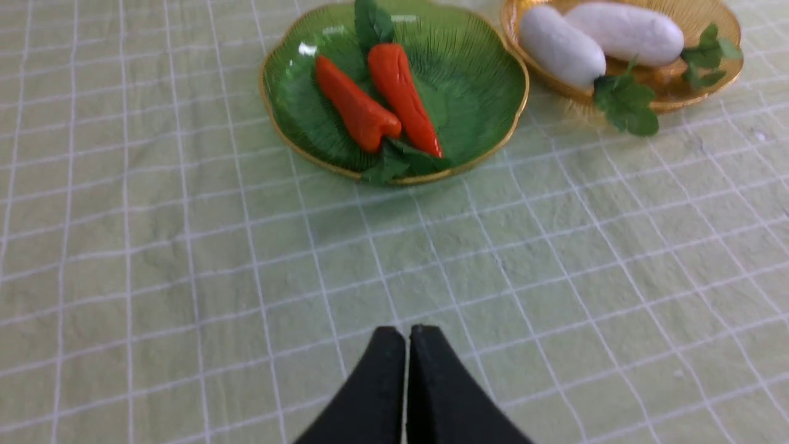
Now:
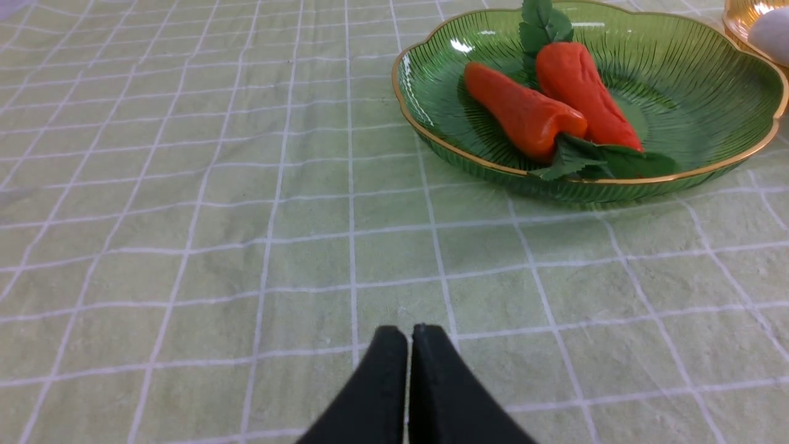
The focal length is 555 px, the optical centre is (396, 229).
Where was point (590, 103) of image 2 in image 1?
[404, 105]
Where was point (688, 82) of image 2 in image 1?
[478, 69]
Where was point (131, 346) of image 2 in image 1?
[111, 327]
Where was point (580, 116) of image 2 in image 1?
[396, 122]
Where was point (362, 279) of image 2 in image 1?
[260, 258]
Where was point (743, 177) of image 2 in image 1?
[499, 155]
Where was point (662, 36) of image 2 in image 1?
[459, 27]
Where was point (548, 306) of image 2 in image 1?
[379, 264]
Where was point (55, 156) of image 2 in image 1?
out of view
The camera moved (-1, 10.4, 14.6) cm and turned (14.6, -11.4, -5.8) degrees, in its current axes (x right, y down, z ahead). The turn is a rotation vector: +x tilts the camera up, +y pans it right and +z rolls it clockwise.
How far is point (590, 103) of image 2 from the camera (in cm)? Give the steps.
Same point in image 1: (404, 105)
Lens distortion: small
Corrected for the turn = (404, 105) rotated by (-14.6, 11.4, 5.8) degrees = (521, 255)
Disparity in y = 255 − 103 = 152 px
Pixels from centre = 255 − 229 = 26 px
Depth = (focal length × move down − pixels from centre × move ahead) / disparity = (555 × 10.4 − 26 × 14.6) / 152 = (5772 − 379.6) / 152 = 5392.4 / 152 = 35.5 cm
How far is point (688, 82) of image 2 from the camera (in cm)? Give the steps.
Same point in image 1: (478, 69)
Lens distortion: small
Corrected for the turn = (478, 69) rotated by (-14.6, 11.4, 5.8) degrees = (600, 225)
Disparity in y = 225 − 82 = 143 px
Pixels from centre = 225 − 229 = -4 px
Depth = (focal length × move down − pixels from centre × move ahead) / disparity = (555 × 10.4 − (-4) × 14.6) / 143 = (5772 − (-58.4)) / 143 = 5830.4 / 143 = 40.8 cm
